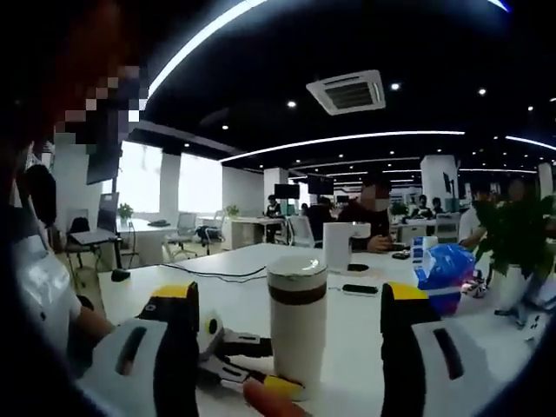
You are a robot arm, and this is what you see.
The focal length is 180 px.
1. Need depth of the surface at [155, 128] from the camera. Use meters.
3.174 meters
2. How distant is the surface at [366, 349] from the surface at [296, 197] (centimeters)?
431.7 centimeters
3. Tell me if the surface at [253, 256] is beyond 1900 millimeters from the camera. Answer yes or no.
no
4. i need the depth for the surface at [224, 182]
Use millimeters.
5722 millimeters
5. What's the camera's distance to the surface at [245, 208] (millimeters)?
6167 millimeters
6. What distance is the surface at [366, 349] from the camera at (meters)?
0.244 meters
